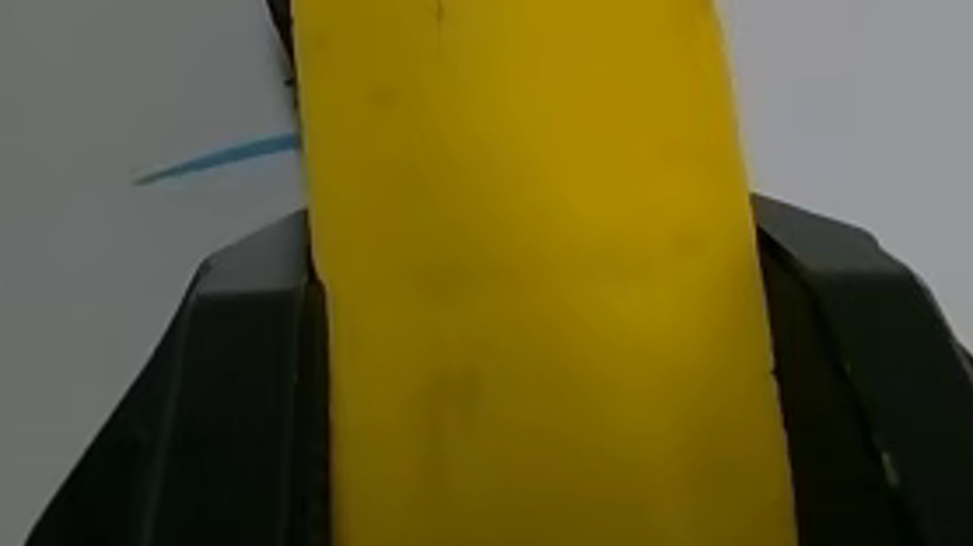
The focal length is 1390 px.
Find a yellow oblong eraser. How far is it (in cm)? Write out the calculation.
Position in the image: (558, 446)
Opposite edges: (311, 236), (747, 193)
Size in the image = √((747 - 311)² + (236 - 193)²) = 438 px
Real size ≈ 2.6 cm
Depth = focal length × real size / size in the image = 1390 × 2.6 / 438 = 8.3 cm
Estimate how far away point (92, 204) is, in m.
0.127
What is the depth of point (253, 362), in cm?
7.4
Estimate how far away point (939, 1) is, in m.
0.133
